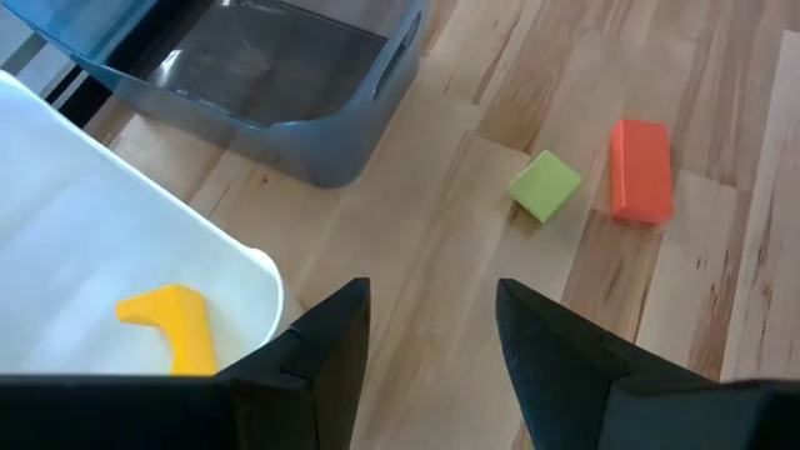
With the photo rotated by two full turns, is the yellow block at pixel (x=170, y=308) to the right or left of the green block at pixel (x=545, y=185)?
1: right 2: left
2
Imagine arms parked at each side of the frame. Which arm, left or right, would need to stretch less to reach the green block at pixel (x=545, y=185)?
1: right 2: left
1
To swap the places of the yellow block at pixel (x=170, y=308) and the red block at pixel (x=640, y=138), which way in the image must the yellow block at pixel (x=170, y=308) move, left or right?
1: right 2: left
1
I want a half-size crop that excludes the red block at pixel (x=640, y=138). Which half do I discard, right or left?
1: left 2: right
2
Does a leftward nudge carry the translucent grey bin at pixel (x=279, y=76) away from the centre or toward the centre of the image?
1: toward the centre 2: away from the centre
2
